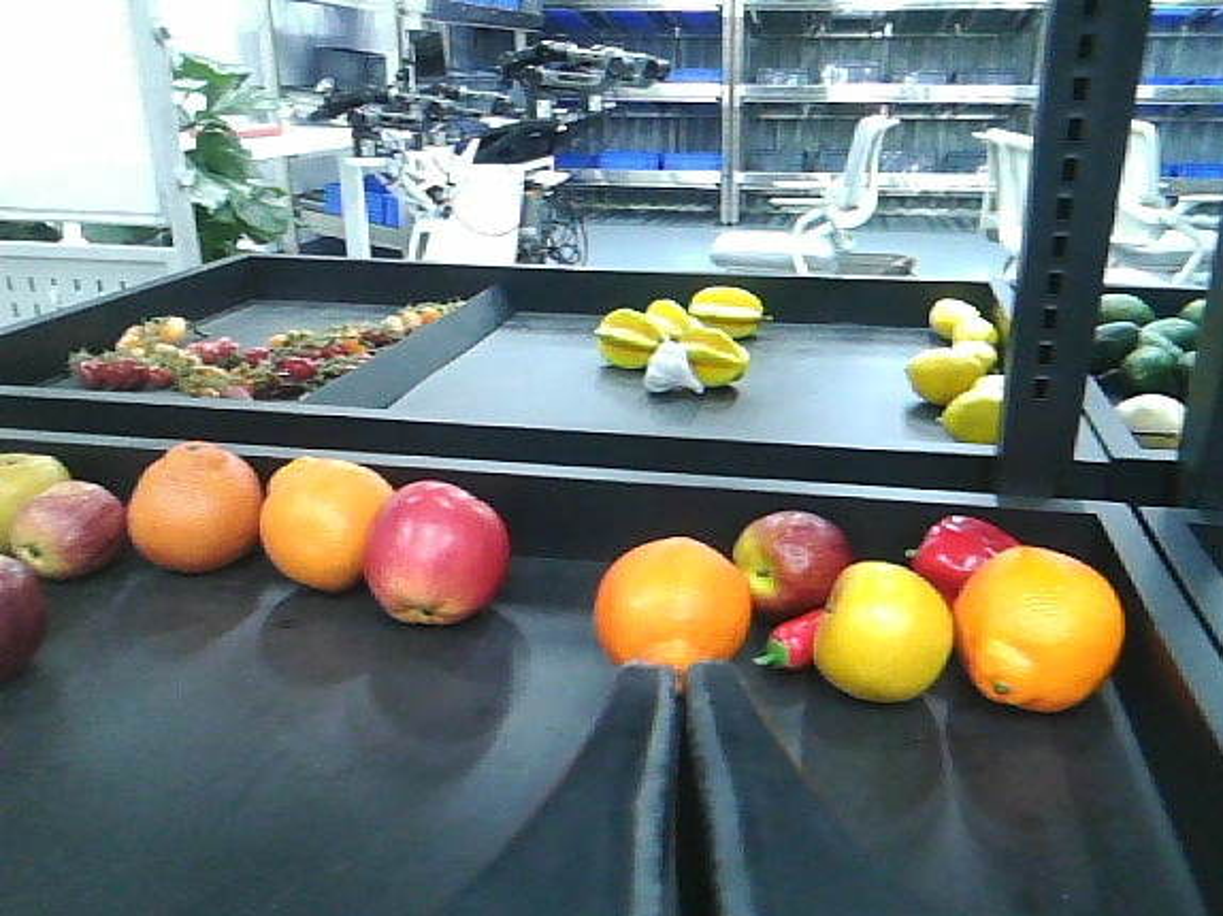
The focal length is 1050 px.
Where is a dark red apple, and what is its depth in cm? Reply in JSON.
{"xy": [69, 531], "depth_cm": 74.4}
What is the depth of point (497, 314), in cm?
152.1
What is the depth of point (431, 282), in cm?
160.1
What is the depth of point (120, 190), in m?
1.506
